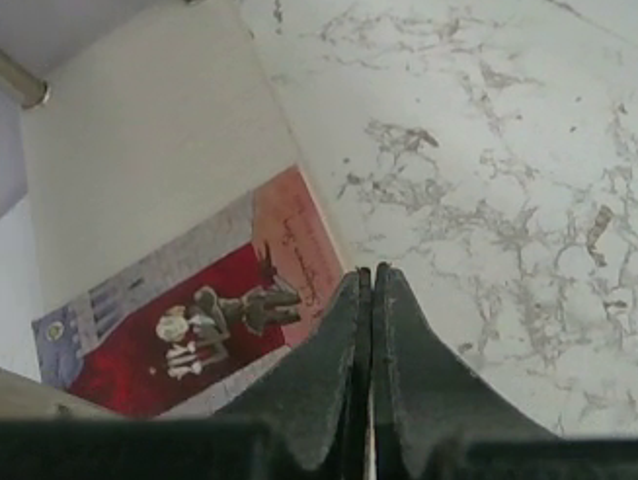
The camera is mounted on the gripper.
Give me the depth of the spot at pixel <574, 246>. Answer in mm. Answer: 438
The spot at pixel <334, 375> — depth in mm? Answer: 93
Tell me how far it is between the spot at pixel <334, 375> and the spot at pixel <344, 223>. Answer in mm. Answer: 427
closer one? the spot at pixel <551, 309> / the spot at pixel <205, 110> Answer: spot at pixel <551, 309>
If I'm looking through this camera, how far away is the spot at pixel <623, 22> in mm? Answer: 488
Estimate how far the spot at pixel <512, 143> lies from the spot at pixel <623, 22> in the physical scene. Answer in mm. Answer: 114
